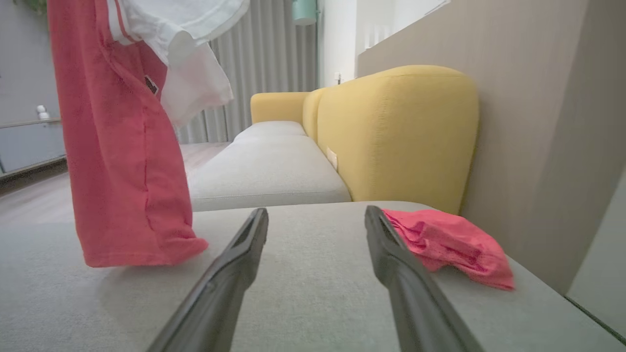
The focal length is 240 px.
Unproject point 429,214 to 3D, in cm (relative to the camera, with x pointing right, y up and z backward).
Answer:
(18.8, -3.2, -38.9)

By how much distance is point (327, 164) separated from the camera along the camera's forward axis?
98.7 centimetres

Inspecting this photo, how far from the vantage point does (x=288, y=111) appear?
9.299ft

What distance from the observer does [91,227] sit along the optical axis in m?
0.26

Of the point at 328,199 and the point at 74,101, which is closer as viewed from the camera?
the point at 74,101

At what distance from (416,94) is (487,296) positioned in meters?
0.48

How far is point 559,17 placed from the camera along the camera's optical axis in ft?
1.44

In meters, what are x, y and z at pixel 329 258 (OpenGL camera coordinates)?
(0.022, -0.089, -0.336)

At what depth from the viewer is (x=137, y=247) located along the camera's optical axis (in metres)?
0.27

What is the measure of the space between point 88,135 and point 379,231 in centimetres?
31.3

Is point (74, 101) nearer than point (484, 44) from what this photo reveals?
Yes

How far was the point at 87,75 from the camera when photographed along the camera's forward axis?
8.77 inches

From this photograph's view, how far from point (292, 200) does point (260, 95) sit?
2551 millimetres

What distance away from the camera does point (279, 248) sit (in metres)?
0.36

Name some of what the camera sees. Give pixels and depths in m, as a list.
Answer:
- yellow sofa (391, 132): 0.615 m

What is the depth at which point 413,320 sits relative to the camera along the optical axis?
0.06 metres

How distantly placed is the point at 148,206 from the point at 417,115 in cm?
59.4

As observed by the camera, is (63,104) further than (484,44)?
No
